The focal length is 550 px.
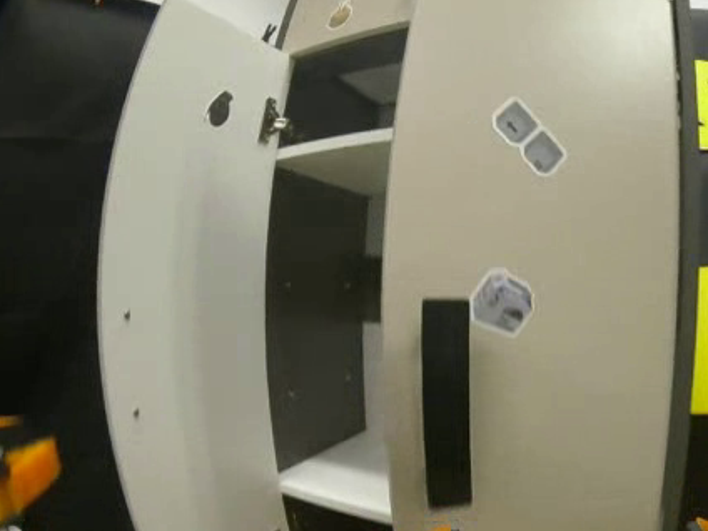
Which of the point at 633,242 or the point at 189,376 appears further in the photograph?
the point at 189,376

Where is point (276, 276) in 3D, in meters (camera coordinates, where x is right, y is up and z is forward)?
(-0.108, -0.014, 0.716)

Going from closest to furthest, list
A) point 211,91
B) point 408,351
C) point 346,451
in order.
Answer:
point 408,351
point 211,91
point 346,451

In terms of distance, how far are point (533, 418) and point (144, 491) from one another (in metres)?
0.432

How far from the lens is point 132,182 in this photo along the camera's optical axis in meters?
0.512

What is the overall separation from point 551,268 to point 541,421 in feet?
0.421

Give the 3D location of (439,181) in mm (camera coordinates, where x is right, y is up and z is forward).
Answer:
(55, 64, 346)

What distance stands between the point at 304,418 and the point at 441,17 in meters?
0.626

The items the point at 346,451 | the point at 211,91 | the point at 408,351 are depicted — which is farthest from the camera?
the point at 346,451

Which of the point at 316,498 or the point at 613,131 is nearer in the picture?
the point at 613,131

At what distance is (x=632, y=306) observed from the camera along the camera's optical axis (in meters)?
0.357

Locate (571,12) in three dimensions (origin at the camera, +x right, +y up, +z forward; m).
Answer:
(0.153, 0.245, 0.365)

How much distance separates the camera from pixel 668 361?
0.353 metres

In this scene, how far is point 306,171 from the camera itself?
29.24 inches

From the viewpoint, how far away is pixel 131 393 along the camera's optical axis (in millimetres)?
510

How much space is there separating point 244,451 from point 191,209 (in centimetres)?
34.1

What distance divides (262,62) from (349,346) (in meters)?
0.515

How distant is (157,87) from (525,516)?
1.913 feet

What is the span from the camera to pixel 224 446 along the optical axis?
61.6cm

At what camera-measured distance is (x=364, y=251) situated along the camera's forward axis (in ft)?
2.963

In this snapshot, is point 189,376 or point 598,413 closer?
point 598,413

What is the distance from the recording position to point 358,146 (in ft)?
1.991

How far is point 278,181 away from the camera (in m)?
0.708
